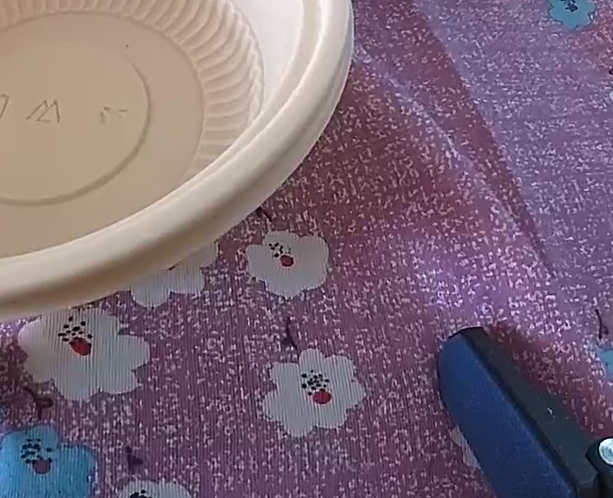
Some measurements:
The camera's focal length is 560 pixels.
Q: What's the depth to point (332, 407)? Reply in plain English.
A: Point (332, 407) sits about 11.5 cm away.
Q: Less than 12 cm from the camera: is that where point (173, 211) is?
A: Yes
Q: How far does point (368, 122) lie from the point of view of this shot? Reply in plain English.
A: The depth is 14.6 cm.
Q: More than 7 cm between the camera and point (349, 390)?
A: Yes
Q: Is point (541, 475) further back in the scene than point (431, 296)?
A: No
